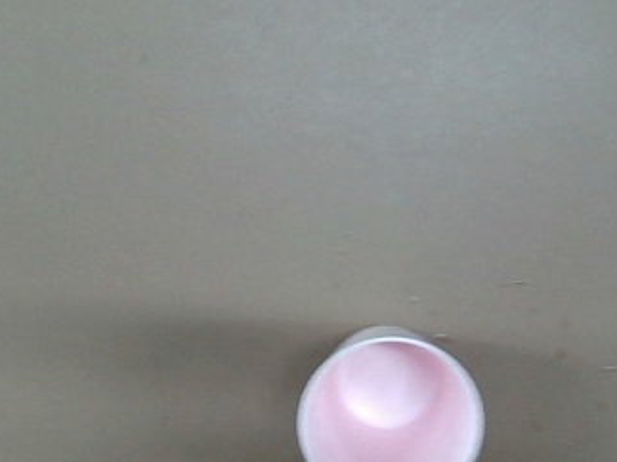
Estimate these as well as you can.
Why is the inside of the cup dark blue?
The inside of the cup is actually pale pink, not dark blue.
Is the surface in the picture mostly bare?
Yes, most of the surface is bare.
Depth of the cup at (392, 417) from the viewer?
38.3 centimeters.
How far away does the spot at pixel (489, 407) sit from the point where this was shot?
38.3 centimeters.
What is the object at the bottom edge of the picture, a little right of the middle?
A cup
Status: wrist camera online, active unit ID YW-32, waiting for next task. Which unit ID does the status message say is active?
YW-32
